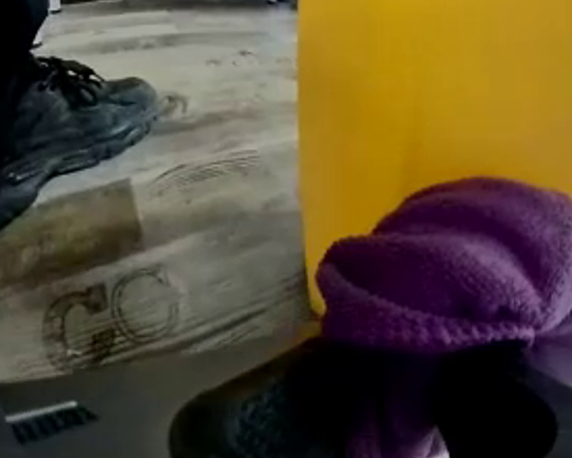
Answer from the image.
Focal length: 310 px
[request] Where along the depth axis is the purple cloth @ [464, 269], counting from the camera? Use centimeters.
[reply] Roughly 8 centimeters.
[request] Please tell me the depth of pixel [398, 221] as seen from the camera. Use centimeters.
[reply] Roughly 10 centimeters from the viewpoint.
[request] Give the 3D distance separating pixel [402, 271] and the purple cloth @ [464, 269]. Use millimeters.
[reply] Close to 18 millimeters.
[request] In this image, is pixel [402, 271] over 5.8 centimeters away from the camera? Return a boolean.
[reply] true
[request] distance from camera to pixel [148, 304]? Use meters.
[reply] That's 0.25 meters.
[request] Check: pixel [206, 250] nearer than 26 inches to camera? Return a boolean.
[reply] true
